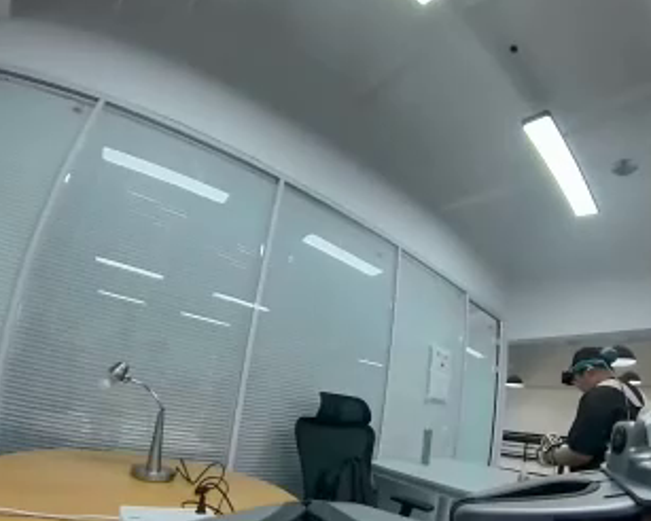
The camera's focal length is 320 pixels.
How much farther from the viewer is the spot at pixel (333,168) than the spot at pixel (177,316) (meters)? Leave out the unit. 0.97
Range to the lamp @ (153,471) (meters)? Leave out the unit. 0.79
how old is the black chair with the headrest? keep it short can't tell from the photo
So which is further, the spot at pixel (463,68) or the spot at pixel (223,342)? spot at pixel (463,68)
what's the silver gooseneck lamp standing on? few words a yellowish wood-look table
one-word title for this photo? Office
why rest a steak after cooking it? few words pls so it keeps more juices
